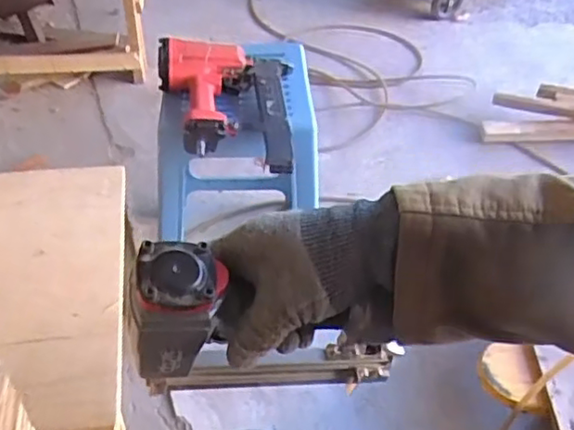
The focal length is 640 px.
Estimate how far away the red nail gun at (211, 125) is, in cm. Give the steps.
Opposite edges: (160, 38), (290, 172)
True span: about 31.7 cm
Apparent span = sqrt((290 - 160)^2 + (172 - 38)^2) = 187 px
Distance from the camera = focal length * true span / apparent span = 640 * 31.7 / 187 = 108.5 cm
